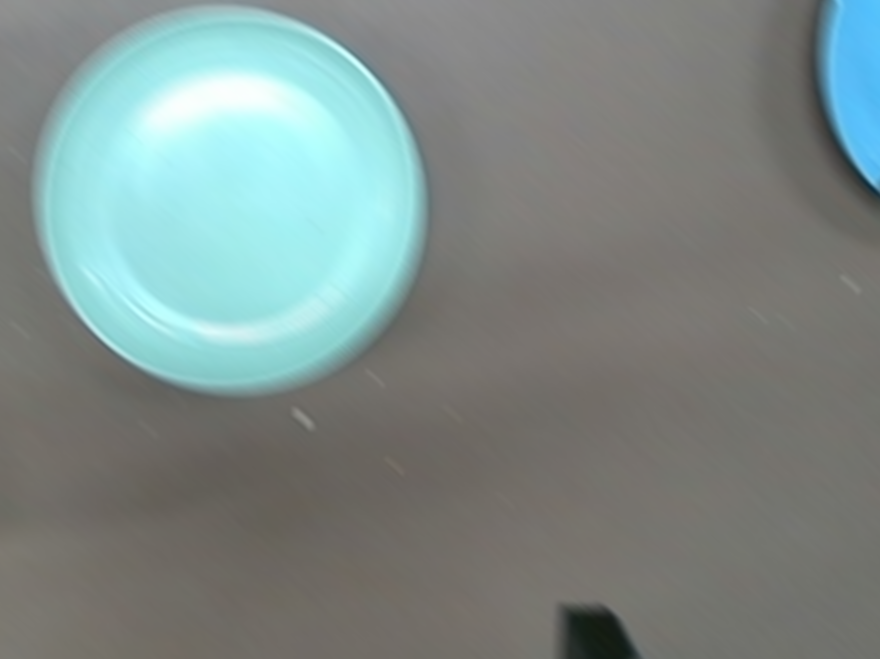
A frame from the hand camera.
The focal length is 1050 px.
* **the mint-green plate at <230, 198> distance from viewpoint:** 563 mm
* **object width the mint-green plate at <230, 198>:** 200 mm
